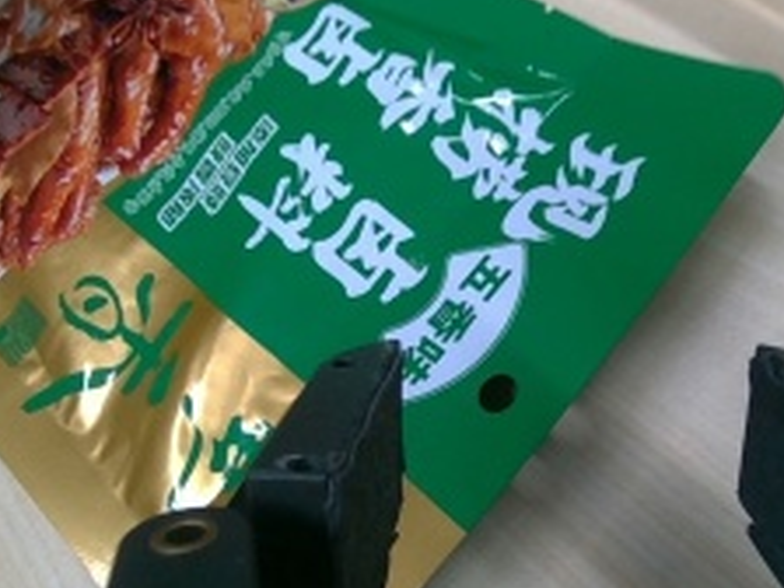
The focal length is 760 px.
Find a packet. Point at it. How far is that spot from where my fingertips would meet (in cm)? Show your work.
Where the fingertips would meet: pixel (559, 387), depth ≈ 11.2 cm
Packet: pixel (446, 176), depth ≈ 17.1 cm
Forward = object depth − fingertip depth = 17.1 − 11.2 = 5.9 cm
Right of the fingertips ≈ -2.1 cm
Down from the fingertips ≈ -4.4 cm
Distance = √(forward² + right² + down²) = √(5.9² + (-2.1)² + (-4.4)²) = 7.7 cm
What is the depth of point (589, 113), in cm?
16.8
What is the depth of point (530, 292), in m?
0.15
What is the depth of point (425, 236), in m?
0.17
